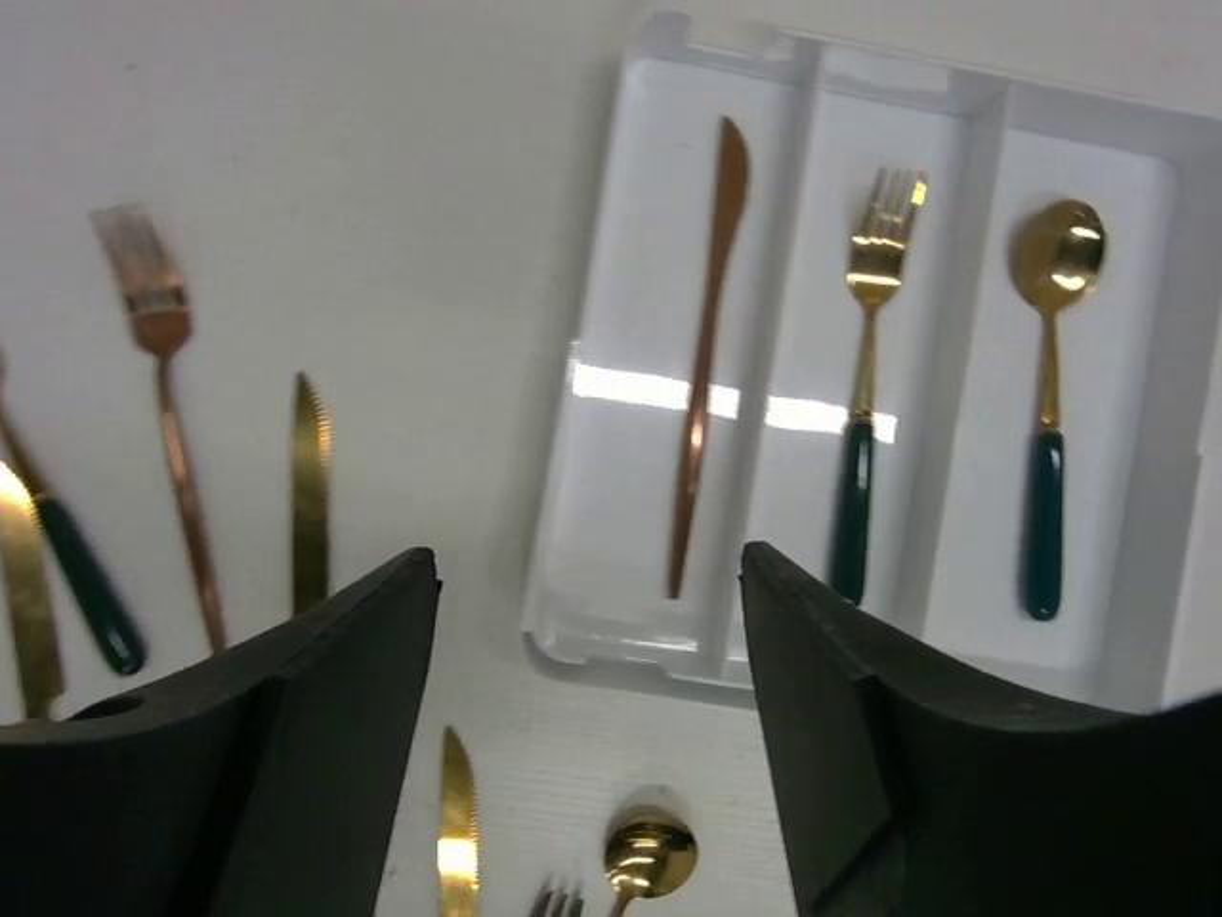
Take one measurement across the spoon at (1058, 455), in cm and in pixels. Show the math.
Real size ≈ 18.1 cm
Opposite edges: (1058, 201), (1058, 610)
Size in the image = 610 - 201 = 409 px
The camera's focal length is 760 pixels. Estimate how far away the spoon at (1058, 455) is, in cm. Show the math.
Distance = focal length × real size / size in the image = 760 × 18.1 / 409 = 33.6 cm
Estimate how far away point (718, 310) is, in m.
0.332
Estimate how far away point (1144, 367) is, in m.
0.345
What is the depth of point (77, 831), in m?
0.054
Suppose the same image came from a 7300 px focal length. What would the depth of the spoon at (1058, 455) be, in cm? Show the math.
Distance = focal length × real size / size in the image = 7300 × 18.1 / 409 = 323.1 cm
